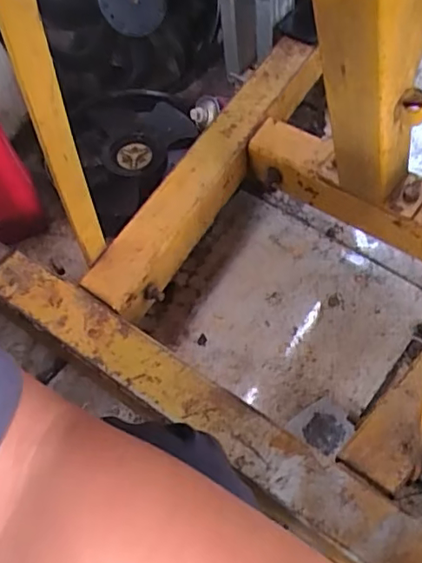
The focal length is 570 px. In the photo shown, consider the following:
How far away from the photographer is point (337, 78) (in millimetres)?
562

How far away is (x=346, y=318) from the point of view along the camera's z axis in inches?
33.68

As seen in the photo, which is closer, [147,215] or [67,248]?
[147,215]

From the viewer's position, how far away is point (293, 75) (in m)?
0.902

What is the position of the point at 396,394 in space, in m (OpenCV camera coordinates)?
(0.209, 0.127, 0.620)

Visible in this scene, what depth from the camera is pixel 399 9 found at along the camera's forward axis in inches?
17.82

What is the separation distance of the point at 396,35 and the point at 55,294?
0.487m

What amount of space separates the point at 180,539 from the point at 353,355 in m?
0.632

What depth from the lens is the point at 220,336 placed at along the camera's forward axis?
33.84 inches

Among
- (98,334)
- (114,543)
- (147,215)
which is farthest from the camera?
(147,215)

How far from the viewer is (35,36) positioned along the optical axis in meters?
0.462

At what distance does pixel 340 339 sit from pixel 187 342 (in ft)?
0.761

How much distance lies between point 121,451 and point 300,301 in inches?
25.46

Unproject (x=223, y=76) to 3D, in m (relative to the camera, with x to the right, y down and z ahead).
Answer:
(0.027, -0.400, 1.125)

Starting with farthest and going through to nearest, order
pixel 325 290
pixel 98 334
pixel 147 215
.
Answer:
pixel 325 290 → pixel 147 215 → pixel 98 334

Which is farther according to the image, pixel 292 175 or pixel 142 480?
pixel 292 175

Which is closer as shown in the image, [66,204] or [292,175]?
[66,204]

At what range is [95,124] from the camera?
1.062 m

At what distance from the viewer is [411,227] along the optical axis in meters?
0.750

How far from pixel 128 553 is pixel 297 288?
2.233 feet

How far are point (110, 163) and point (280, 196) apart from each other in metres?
0.297

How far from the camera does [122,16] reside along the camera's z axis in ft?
3.302

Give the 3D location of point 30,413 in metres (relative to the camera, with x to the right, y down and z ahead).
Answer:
(-0.077, 0.057, 0.249)
